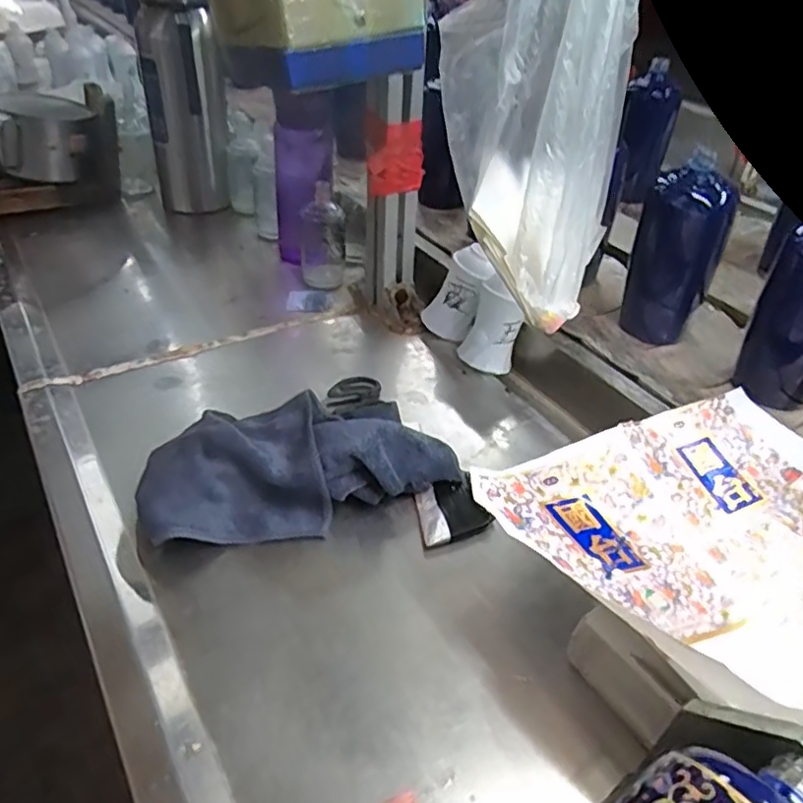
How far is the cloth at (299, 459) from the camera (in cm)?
50.3
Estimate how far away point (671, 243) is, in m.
0.61
